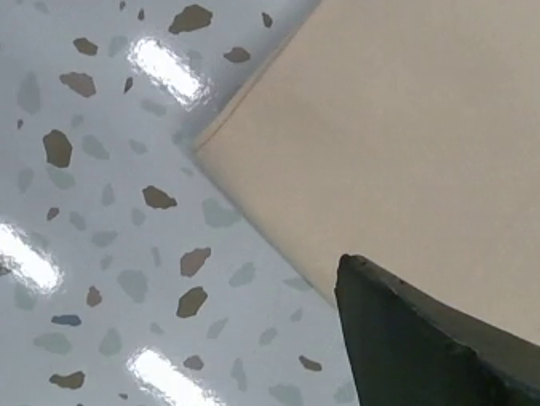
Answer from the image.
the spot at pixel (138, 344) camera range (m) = 0.345
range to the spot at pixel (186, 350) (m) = 0.348
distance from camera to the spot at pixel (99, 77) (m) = 0.331
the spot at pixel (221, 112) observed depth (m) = 0.342
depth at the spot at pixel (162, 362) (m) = 0.347
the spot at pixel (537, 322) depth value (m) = 0.372
